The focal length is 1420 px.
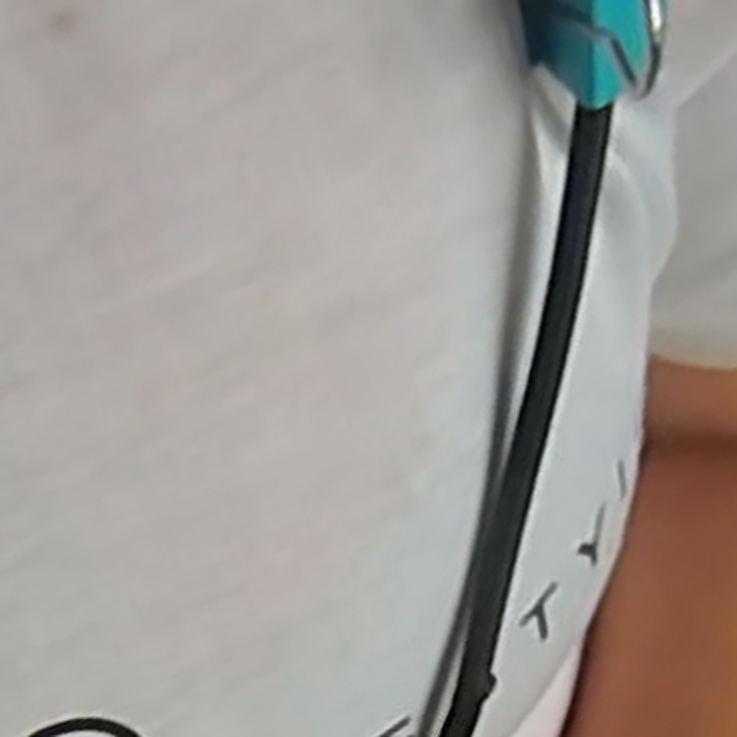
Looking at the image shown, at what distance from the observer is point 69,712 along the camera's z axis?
194 millimetres

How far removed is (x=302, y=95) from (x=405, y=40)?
1.6 centimetres

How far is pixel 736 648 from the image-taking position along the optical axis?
1.048 ft

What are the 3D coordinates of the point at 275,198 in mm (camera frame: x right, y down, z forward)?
(-12, -22, 187)

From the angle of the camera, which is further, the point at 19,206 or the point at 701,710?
the point at 701,710

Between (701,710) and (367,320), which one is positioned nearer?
(367,320)

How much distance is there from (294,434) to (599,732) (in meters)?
0.161

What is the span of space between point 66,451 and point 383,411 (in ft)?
0.149

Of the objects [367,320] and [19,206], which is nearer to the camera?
[19,206]

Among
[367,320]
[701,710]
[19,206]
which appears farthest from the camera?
[701,710]

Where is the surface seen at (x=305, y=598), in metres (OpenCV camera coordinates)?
(-0.009, 0.033, 0.205)

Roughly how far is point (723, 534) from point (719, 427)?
0.024m

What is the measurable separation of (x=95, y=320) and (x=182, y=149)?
2.4 centimetres

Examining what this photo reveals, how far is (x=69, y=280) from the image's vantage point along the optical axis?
17.9cm

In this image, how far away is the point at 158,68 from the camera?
177mm

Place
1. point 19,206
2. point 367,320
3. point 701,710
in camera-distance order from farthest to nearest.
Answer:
1. point 701,710
2. point 367,320
3. point 19,206

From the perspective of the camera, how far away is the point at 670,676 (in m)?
0.322

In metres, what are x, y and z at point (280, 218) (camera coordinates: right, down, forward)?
(-0.012, -0.019, 0.188)

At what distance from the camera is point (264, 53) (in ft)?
0.597

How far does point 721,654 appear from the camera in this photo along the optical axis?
1.049ft

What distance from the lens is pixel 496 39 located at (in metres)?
0.200

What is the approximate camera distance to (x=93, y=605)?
191 millimetres

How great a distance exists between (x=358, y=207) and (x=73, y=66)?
0.042 metres
